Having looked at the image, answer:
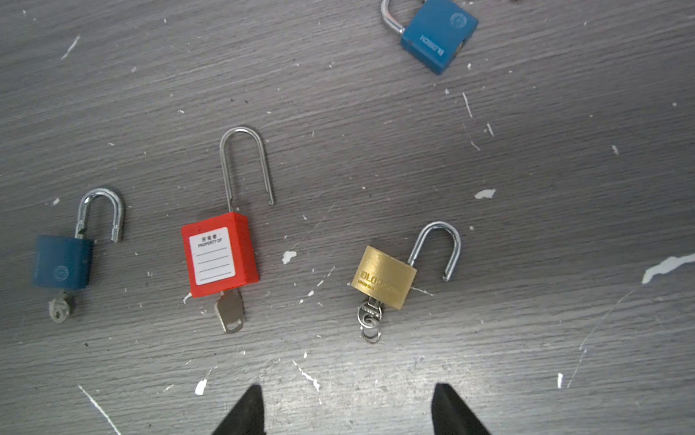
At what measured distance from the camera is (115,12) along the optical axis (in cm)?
24.3

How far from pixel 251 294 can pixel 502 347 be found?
0.168 meters

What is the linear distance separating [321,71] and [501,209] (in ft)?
0.501

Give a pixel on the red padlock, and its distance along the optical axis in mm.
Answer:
(219, 255), 187 mm

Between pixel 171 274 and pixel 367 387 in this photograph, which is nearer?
pixel 367 387

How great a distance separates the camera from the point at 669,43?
7.29 inches

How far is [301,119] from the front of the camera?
212 millimetres

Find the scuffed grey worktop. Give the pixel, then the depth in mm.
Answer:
[582, 104], 188 mm

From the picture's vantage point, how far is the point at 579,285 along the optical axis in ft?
0.576

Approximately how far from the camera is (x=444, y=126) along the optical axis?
0.649 feet

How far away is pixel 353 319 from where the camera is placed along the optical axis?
19.1 cm

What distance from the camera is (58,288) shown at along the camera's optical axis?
22.4 centimetres

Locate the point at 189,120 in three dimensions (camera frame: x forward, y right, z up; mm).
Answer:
(224, -118, 67)

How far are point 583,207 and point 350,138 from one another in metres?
0.154

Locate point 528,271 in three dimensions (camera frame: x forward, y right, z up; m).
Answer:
(0.180, 0.114, -0.032)

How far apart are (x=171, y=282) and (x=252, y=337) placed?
0.072m

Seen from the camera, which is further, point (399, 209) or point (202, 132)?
point (202, 132)

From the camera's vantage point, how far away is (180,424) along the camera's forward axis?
7.83 inches
